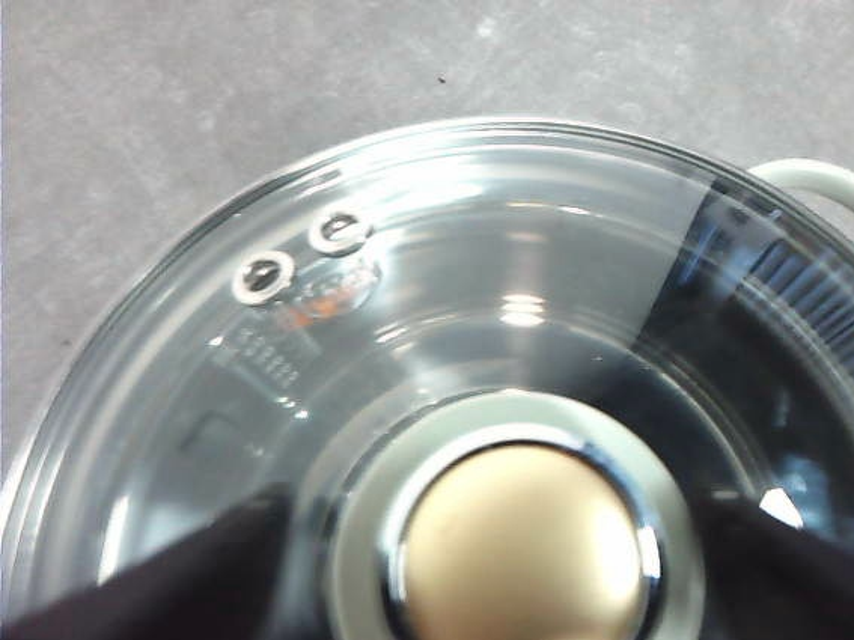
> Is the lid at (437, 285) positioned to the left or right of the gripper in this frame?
Left.
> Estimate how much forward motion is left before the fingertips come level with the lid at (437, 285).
Roughly 0.078 m.
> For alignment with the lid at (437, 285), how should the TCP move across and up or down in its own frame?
Left: 0.016 m, up: 0.023 m.
